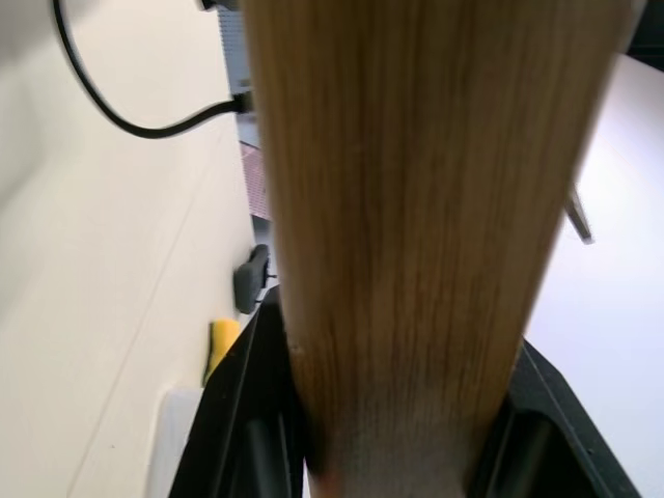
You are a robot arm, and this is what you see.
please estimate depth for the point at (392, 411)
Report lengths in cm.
6.1 cm.
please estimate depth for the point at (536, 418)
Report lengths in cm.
5.8 cm.
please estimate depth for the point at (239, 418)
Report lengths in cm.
5.8 cm.
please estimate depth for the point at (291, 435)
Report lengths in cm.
6.2 cm.
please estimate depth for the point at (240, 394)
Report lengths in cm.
6.1 cm.
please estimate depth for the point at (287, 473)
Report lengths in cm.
6.2 cm.
